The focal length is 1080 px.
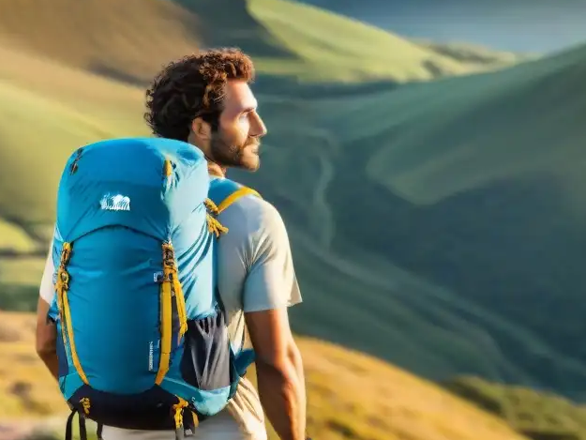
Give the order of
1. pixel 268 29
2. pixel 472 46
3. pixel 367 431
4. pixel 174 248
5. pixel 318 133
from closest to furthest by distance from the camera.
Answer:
1. pixel 174 248
2. pixel 367 431
3. pixel 318 133
4. pixel 268 29
5. pixel 472 46

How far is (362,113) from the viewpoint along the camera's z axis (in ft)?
90.4

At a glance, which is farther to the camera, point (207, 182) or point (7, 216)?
point (7, 216)

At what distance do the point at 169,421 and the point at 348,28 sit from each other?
38.9 m

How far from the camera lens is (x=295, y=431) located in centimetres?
228

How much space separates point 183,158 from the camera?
214cm

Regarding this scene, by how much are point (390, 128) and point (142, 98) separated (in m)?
5.93

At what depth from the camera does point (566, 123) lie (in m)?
22.1

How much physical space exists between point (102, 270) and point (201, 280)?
0.64 feet

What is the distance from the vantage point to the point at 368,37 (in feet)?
130

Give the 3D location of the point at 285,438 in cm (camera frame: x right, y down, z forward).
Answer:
(-2, 46, 230)

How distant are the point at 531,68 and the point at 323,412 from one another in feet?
64.7

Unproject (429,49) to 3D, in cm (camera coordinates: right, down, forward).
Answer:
(533, -667, 4247)

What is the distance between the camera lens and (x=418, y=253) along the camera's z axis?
18.6 meters

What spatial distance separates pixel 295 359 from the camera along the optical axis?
2.30 metres

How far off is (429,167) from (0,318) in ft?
42.2

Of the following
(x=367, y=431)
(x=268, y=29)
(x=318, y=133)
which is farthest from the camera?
(x=268, y=29)

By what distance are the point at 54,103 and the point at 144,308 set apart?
20.0 meters

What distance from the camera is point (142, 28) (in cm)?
2989

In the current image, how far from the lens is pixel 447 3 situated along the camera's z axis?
191 ft

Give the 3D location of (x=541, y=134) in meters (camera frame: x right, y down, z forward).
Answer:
(5.01, -1.73, 22.12)
